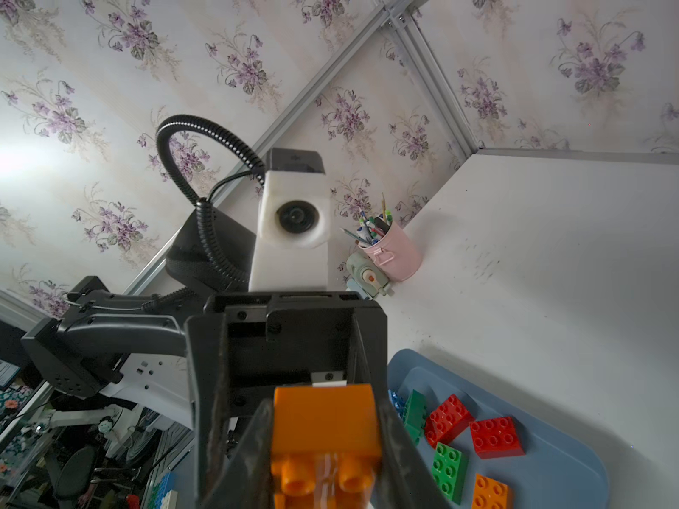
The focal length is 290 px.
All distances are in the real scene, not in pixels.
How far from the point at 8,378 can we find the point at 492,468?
0.979 metres

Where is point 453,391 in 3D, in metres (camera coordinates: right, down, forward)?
(0.160, 0.182, 0.419)

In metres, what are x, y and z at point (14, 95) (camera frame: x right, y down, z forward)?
(-0.583, -0.266, 0.473)

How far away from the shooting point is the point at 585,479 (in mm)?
291

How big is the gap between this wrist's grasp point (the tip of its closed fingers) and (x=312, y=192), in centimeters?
10.5

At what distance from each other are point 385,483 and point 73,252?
0.768m

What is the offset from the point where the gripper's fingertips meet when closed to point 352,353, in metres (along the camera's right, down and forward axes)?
(0.012, 0.000, 0.060)

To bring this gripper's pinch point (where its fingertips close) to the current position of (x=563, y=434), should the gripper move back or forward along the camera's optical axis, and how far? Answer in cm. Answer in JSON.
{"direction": "forward", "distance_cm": 20.3}

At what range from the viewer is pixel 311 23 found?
60.9 cm

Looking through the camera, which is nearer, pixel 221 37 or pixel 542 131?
pixel 221 37

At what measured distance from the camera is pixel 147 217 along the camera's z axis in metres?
0.604

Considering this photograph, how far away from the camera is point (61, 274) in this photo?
57.7cm

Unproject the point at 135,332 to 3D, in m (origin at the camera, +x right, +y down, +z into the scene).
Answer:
(-0.214, 0.076, 0.285)

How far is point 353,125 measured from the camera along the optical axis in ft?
2.344

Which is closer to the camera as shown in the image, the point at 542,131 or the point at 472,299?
the point at 472,299

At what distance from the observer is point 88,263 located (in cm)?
58.9

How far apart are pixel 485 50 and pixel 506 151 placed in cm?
21.9

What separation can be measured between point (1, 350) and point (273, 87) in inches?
32.20

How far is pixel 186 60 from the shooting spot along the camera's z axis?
553 mm

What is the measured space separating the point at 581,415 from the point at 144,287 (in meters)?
0.767

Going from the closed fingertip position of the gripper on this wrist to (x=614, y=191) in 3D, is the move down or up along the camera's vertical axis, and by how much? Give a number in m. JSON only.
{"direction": "up", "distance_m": 0.140}

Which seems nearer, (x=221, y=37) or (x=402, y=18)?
(x=221, y=37)

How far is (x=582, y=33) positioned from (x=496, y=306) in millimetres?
403

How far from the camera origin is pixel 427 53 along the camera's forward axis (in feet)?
2.256

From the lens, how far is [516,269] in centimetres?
47.7

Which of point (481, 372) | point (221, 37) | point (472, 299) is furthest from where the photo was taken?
point (221, 37)

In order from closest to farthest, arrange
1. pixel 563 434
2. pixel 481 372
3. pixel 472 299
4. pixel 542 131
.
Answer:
pixel 563 434 < pixel 481 372 < pixel 472 299 < pixel 542 131
